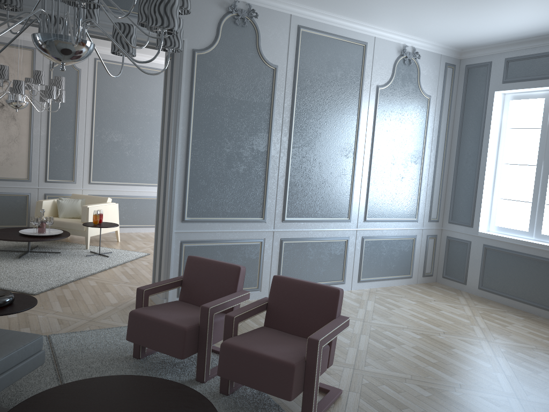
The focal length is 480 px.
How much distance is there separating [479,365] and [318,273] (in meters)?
1.83

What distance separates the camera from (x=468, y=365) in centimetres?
336

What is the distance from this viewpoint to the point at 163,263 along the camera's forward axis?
402cm

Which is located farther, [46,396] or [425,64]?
[425,64]

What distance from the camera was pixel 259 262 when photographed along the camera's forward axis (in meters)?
4.48

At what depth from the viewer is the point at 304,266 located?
4.75 metres

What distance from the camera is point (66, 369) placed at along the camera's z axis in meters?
2.80

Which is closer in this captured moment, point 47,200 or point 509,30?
point 509,30

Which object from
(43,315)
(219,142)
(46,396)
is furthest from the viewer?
(219,142)

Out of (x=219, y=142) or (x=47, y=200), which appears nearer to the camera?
(x=219, y=142)

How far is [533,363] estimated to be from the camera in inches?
137

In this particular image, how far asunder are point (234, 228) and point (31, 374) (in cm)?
202

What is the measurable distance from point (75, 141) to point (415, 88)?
187 inches

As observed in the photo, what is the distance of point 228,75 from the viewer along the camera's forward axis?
4.10m

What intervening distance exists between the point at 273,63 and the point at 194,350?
105 inches

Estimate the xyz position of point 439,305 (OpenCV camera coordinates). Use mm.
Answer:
(1667, 1086, 4791)

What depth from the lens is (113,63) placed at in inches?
277

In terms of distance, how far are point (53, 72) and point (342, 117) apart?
4327 mm

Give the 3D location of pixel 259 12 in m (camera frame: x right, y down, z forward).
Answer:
(-0.13, -1.63, 4.18)

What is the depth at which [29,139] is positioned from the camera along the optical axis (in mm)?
6609

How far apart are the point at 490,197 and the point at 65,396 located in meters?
4.76

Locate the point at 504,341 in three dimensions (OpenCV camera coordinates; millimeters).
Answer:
(1890, 1179, 3901)

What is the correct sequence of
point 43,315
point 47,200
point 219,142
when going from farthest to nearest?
point 47,200 → point 219,142 → point 43,315
